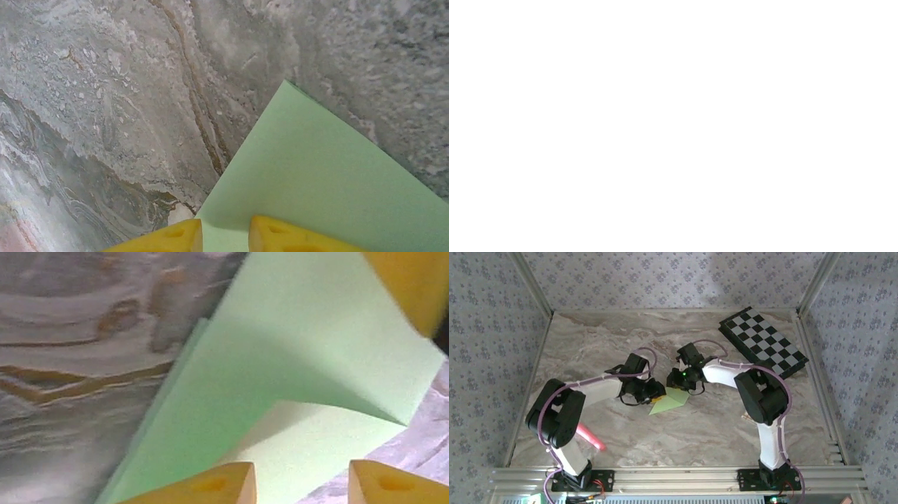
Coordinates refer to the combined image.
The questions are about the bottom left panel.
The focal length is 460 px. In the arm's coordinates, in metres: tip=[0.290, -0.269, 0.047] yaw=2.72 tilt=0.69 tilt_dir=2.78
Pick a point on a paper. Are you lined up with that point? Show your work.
Paper: pixel (311, 300)
Where the gripper would land if lowered vertically: (217, 412)
Error right in the image ≈ 0.029 m
Error up in the image ≈ 0.023 m
Image right, in the arm's axes = (cos(yaw), sin(yaw)) = (cos(2.72), sin(2.72)) = (-0.912, 0.409)
Image up, in the arm's axes = (-sin(yaw), cos(yaw)) = (-0.409, -0.912)
Move = error right × image right + error up × image up = 0.029 × (-0.912, 0.409) + 0.023 × (-0.409, -0.912) = (-0.036, -0.009) m
Goal = tip + move = (0.290, -0.269) + (-0.036, -0.009) = (0.254, -0.278) m
Length of the move = √((-0.036)² + (-0.009)²) = 0.037 m
Lined up (within 0.02 m)? 0.037 ≥ 0.02, so no
